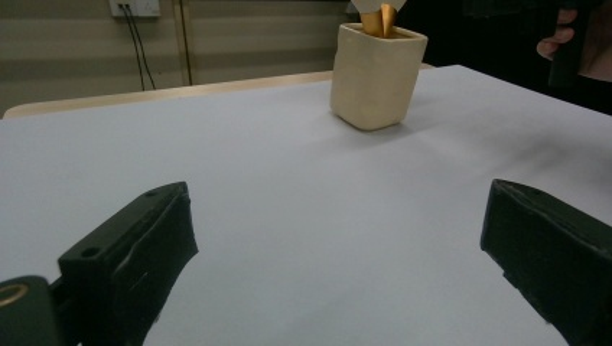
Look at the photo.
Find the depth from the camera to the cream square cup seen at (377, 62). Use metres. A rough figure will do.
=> 0.33 m
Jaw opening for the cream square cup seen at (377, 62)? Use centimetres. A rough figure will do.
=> 9 cm
